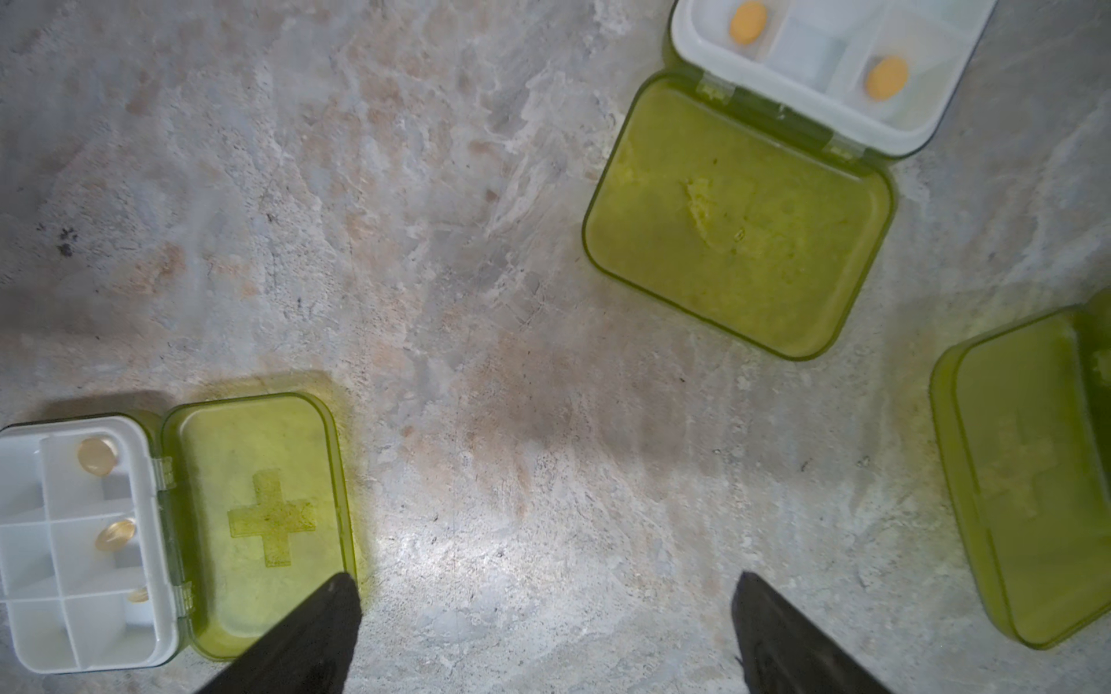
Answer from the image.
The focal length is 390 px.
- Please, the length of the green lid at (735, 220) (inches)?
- ~4.2 inches
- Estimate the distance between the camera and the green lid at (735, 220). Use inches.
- ~5.9 inches
